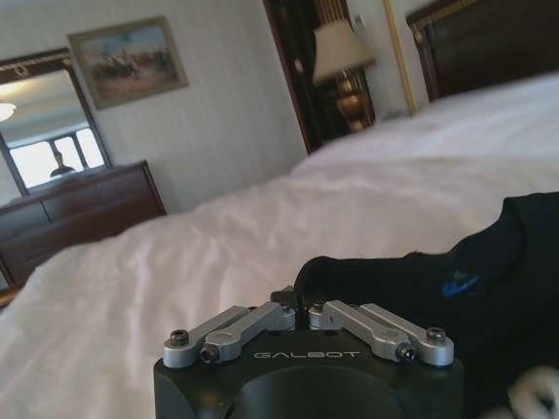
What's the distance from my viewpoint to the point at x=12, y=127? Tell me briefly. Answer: Looks like 2.81 meters.
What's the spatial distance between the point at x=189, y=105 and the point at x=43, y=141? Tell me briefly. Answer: Estimated: 1.19 meters.
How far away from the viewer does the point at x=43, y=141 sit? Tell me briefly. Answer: I'd say 2.90 meters.
